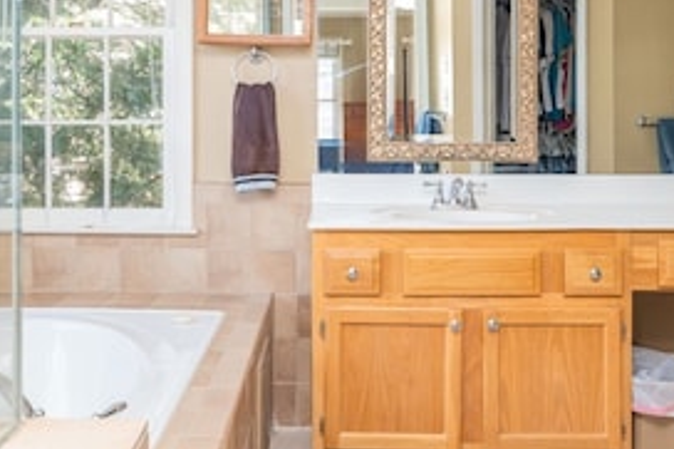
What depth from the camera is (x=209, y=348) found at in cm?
249

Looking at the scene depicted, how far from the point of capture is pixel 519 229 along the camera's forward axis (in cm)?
267

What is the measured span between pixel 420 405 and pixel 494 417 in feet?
0.75

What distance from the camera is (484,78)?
3076 mm

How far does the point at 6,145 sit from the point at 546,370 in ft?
6.58

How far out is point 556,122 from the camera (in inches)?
122

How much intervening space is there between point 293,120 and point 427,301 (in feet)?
2.82

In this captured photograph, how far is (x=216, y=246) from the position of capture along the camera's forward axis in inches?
124

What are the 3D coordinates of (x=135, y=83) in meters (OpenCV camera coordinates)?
(-0.75, -0.52, 3.11)

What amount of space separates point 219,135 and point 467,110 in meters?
0.91

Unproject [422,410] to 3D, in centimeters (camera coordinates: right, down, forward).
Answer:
(26, 56, 273)

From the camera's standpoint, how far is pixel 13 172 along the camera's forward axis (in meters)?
1.11

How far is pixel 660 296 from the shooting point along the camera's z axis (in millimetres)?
3238

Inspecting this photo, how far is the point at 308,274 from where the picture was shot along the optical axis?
124 inches

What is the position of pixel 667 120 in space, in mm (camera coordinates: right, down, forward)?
(1190, -382, 3099)

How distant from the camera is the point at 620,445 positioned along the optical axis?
9.07 ft

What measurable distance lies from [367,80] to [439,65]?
266 mm

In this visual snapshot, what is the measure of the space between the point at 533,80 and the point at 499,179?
379 millimetres
